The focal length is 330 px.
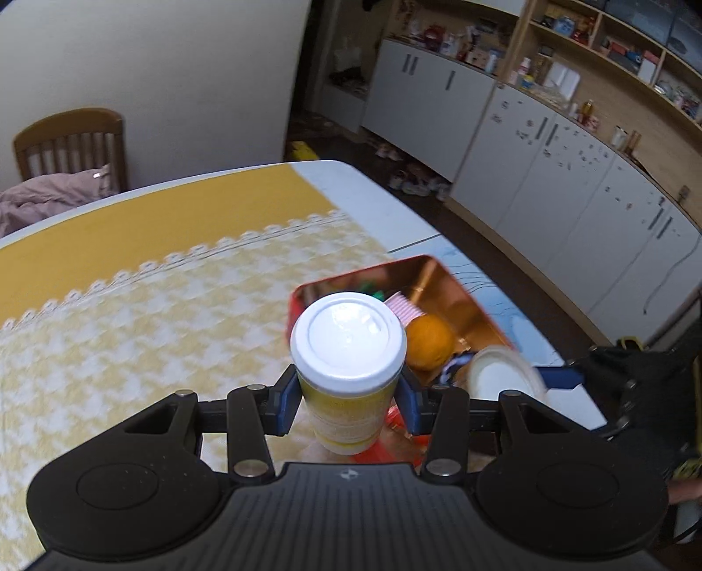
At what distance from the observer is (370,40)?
2.272 m

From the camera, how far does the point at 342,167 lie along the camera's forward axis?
61.7 cm

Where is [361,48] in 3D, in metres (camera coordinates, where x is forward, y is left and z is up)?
(2.375, -0.123, 2.204)

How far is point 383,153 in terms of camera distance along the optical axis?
2449 millimetres

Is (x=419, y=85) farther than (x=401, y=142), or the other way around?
(x=401, y=142)

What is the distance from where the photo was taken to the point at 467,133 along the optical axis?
71.43 inches

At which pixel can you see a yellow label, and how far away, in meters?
[348, 414], 0.120 meters

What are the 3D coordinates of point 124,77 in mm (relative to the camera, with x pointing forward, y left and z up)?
(683, 701, 673)

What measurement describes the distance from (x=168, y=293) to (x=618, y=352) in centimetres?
43.1

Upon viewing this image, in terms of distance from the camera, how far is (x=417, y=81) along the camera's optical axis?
6.262 ft

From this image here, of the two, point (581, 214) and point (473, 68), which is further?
point (473, 68)

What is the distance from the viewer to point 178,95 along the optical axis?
861 mm

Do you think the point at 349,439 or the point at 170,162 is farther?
the point at 170,162

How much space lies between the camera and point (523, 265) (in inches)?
72.65

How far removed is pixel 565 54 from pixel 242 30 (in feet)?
6.146

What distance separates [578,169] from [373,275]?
5.652 feet

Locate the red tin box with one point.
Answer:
(465,289)

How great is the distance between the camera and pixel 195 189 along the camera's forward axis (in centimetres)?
46.2

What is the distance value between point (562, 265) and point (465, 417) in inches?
78.46
